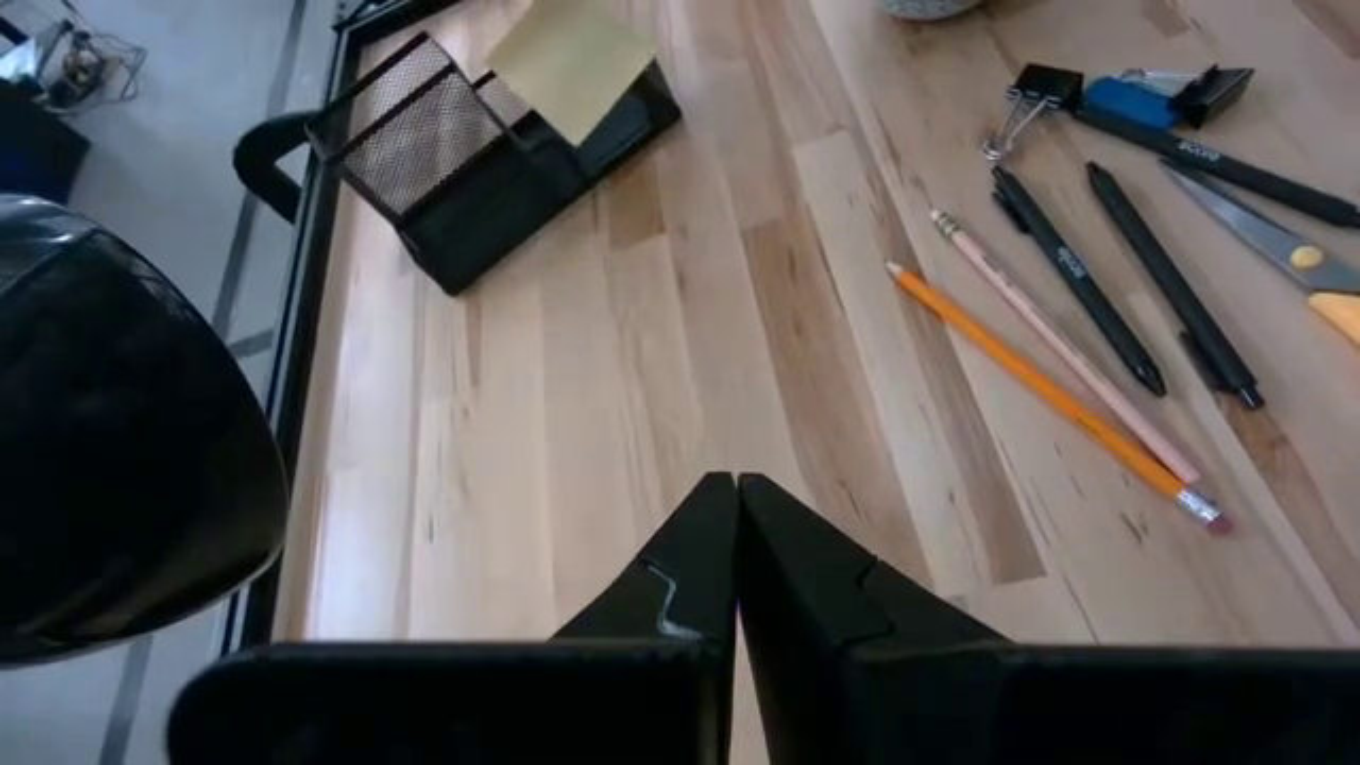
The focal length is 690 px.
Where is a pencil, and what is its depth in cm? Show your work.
Pixel: (1120, 447)
Edge pixels: (887, 264), (1227, 530)
Size in pixels = √((1227 - 887)² + (530 - 264)²) = 432 px
Physical size ≈ 18.8 cm
Distance from the camera = focal length · physical size / size in pixels = 690 · 18.8 / 432 = 30.0 cm
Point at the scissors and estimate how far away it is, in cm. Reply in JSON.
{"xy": [1320, 273], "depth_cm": 29.1}
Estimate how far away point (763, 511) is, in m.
0.090
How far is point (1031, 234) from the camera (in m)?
0.347
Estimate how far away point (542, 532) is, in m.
0.369
